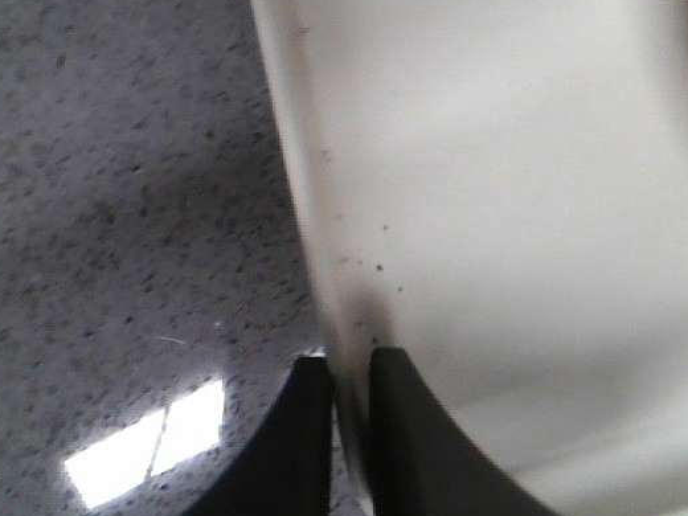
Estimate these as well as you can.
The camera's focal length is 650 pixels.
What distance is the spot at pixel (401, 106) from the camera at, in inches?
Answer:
Close to 5 in.
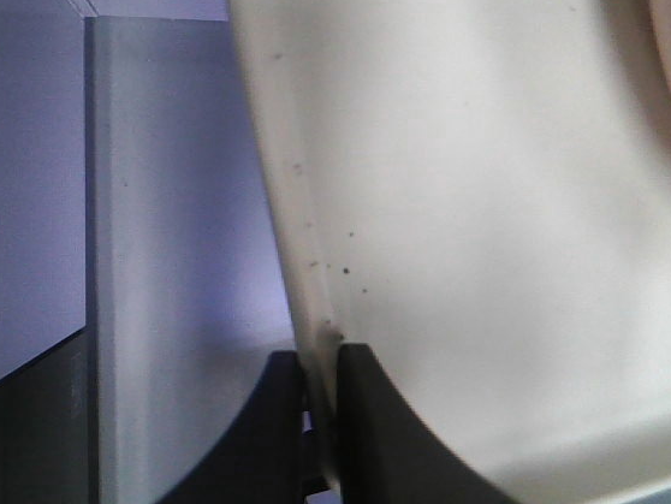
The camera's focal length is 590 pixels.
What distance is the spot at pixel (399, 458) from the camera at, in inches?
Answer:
Close to 3 in.
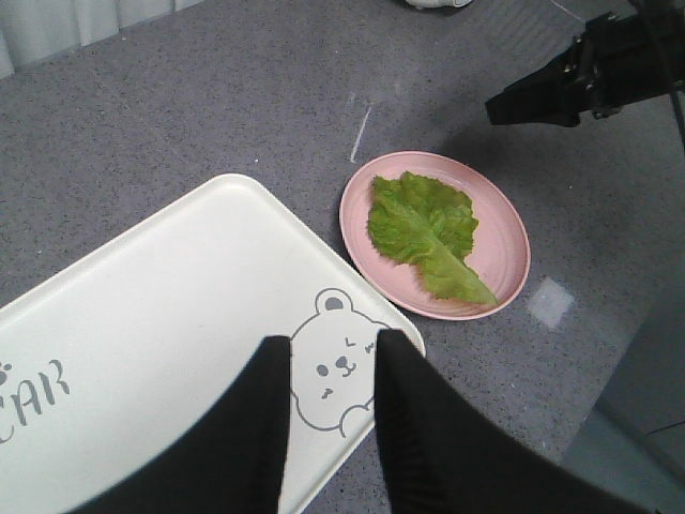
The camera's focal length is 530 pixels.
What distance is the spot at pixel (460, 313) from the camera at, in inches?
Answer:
Close to 19 in.
